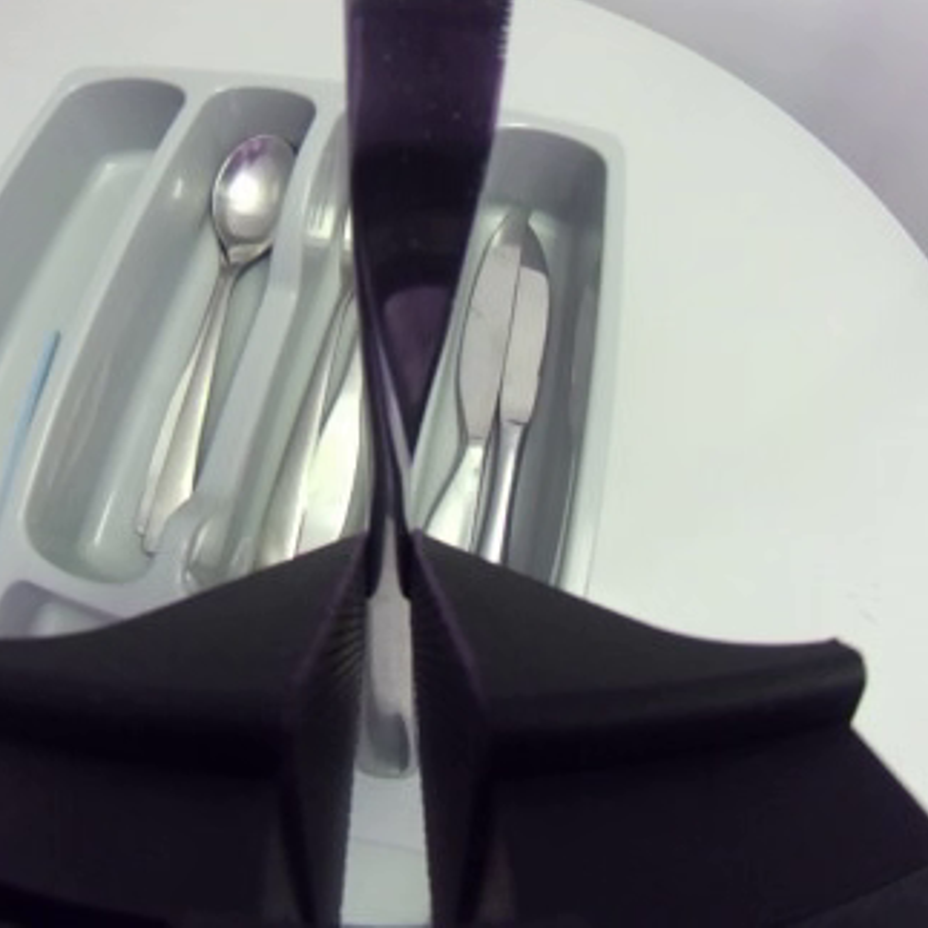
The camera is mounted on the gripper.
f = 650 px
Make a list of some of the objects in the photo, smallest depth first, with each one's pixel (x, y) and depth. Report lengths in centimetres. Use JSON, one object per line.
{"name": "silver knife", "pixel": [481, 360], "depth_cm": 27.2}
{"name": "silver knife", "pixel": [530, 328], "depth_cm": 28.0}
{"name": "silver spoon", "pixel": [248, 188], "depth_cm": 29.4}

